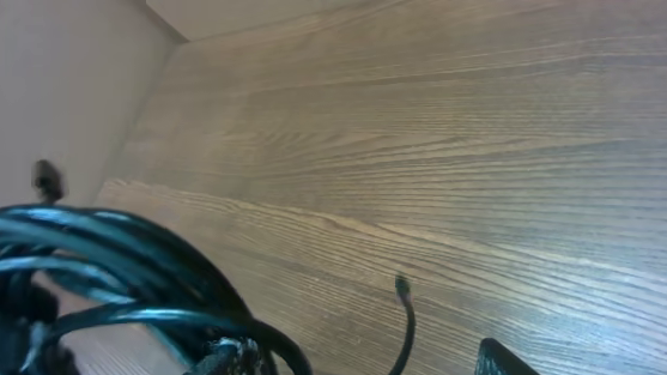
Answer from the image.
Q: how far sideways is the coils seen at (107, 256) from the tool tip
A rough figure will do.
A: left by 7 cm
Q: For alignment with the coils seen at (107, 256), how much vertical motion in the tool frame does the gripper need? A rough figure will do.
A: up by 2 cm
